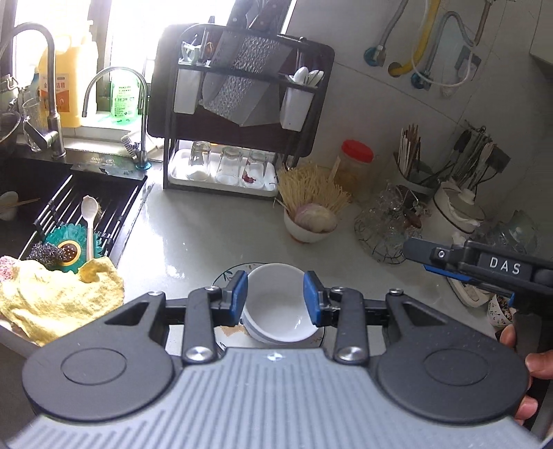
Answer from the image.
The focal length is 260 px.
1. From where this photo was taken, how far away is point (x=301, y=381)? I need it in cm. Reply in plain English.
I'd say 5.0 cm.
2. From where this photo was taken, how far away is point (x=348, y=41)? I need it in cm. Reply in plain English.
I'd say 52.8 cm.
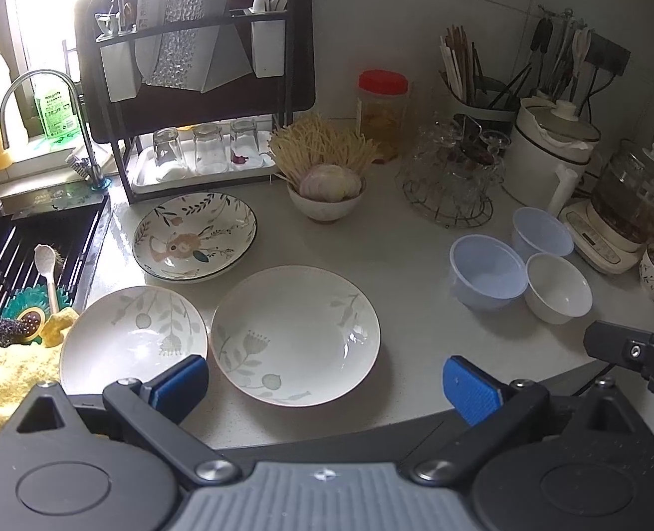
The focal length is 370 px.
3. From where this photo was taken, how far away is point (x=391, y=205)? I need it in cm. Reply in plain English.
I'd say 63.7 cm.
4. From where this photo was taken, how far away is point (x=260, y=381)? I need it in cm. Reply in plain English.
I'd say 38.8 cm.
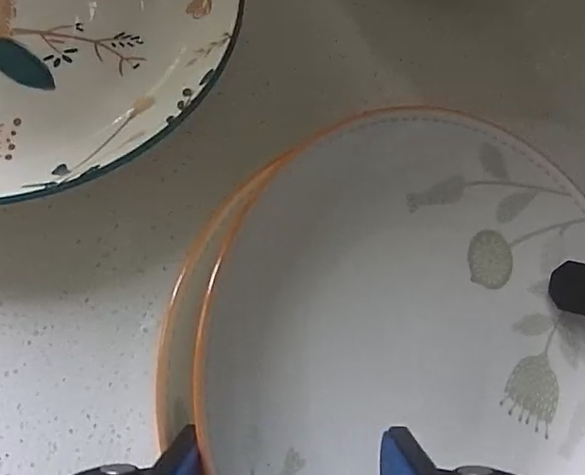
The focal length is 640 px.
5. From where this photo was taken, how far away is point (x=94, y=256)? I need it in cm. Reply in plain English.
I'd say 21.2 cm.
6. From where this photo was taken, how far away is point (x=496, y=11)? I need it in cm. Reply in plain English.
I'd say 33.7 cm.
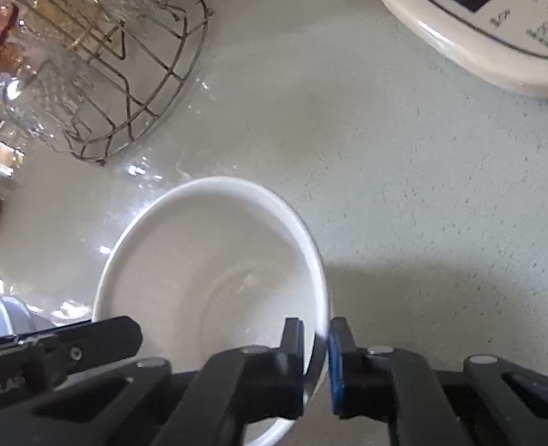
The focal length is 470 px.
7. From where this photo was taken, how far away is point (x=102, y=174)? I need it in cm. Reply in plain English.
I'd say 35.7 cm.
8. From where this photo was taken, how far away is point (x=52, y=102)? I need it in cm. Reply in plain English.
I'd say 29.5 cm.
